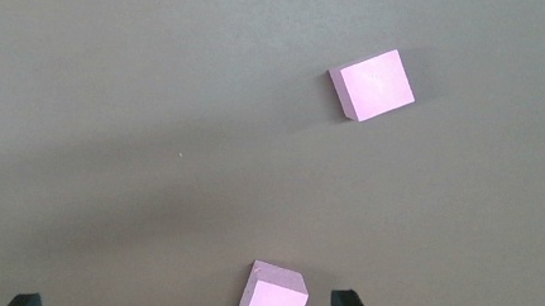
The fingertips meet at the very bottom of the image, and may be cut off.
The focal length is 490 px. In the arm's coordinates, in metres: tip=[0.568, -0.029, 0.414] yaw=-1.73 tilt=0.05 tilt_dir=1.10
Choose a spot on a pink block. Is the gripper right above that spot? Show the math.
Pink block: pixel (275, 295)
Spot straight below the gripper: (224, 134)
Error right in the image ≈ 0.056 m
Error up in the image ≈ -0.172 m
Image right, in the arm's axes = (cos(yaw), sin(yaw)) = (cos(-1.73), sin(-1.73)) = (-0.159, -0.987)
Image up, in the arm's axes = (-sin(yaw), cos(yaw)) = (0.987, -0.159)
Move = error right × image right + error up × image up = 0.056 × (-0.159, -0.987) + (-0.172) × (0.987, -0.159) = (-0.179, -0.028) m
New position = tip + move = (0.568, -0.029) + (-0.179, -0.028) = (0.389, -0.057) m
Distance to move = √((-0.179)² + (-0.028)²) = 0.181 m
Lined up (within 0.02 m)? 0.181 ≥ 0.02, so no
